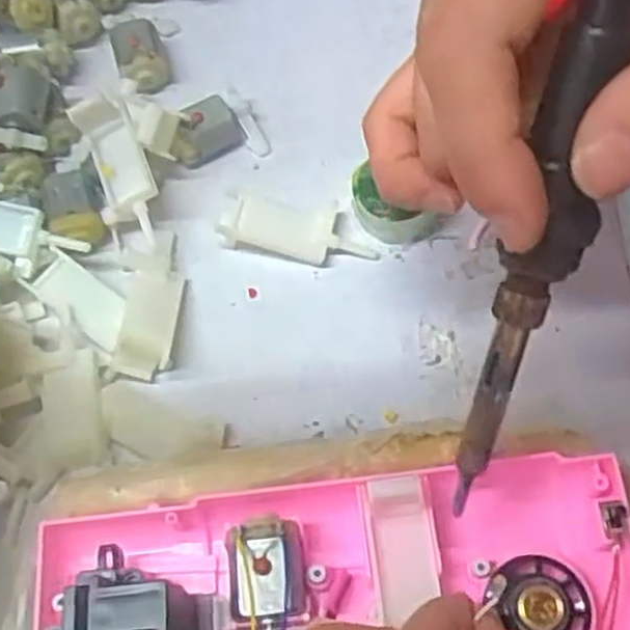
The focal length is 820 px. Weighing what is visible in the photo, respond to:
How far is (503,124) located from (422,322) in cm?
14.0

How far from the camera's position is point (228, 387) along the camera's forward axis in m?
0.289

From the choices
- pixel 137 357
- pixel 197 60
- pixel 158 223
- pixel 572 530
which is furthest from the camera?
pixel 197 60

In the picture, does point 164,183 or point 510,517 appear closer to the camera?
point 510,517

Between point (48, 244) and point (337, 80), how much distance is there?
0.457 feet

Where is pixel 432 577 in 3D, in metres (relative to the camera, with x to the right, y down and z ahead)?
(0.032, 0.071, 0.219)

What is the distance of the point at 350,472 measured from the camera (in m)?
0.232

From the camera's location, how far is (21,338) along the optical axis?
11.25 inches

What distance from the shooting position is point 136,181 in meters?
0.302

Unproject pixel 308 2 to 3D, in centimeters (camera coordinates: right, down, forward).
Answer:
(-0.3, -13.9, 36.8)

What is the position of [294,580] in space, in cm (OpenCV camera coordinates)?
(-0.5, 7.0, 21.6)

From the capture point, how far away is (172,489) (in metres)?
0.235

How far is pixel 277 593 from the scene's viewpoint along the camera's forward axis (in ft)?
0.698

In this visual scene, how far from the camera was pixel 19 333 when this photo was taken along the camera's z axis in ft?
0.940

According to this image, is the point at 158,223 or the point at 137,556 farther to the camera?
the point at 158,223

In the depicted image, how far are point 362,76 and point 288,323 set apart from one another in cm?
12.0

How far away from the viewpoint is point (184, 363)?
0.960 feet

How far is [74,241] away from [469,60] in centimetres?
17.9

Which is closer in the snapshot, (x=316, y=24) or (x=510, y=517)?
(x=510, y=517)

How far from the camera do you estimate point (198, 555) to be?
23.4cm

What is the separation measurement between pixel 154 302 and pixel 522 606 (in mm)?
160

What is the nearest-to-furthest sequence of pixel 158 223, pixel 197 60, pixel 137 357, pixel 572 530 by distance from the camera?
pixel 572 530, pixel 137 357, pixel 158 223, pixel 197 60

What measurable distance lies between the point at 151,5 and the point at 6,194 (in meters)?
0.114
